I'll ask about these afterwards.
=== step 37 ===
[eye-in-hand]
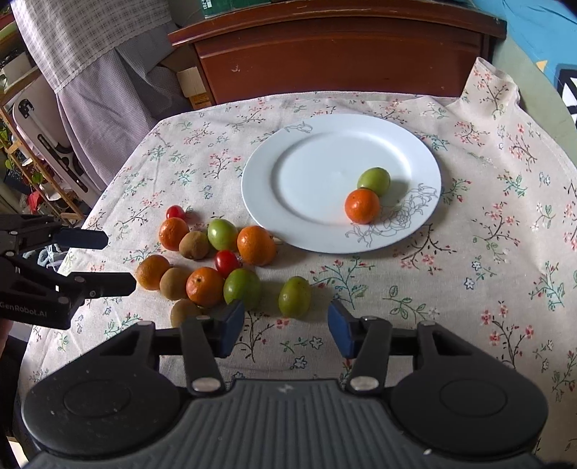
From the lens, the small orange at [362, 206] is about 21.0 centimetres away.
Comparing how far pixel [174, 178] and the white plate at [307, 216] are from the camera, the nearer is the white plate at [307, 216].
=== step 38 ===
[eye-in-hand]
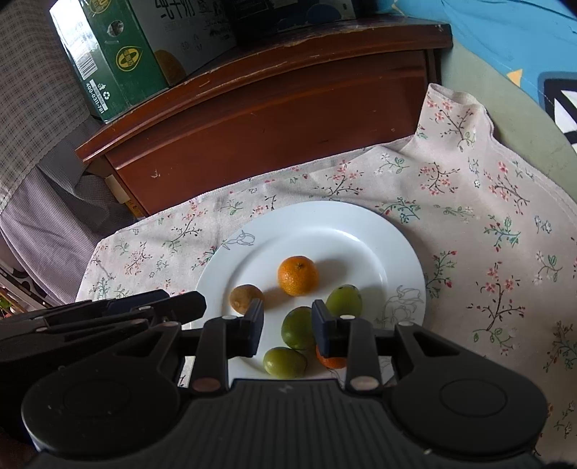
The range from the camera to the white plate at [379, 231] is 23.1 centimetres.
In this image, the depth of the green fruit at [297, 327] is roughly 17.9 centimetres.
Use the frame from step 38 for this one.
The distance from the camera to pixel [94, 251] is 37.7 centimetres.
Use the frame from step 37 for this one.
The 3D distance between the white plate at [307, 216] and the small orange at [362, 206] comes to 5.4 centimetres.
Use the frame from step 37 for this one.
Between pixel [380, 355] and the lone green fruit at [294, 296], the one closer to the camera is pixel [380, 355].
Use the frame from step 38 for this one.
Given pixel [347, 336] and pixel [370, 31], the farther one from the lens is pixel [370, 31].
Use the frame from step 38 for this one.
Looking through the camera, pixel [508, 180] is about 16.5 centimetres away.
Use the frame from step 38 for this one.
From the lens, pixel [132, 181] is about 33.2 centimetres away.
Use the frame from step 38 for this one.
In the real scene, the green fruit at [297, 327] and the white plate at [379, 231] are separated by 11.4 centimetres, point to point.
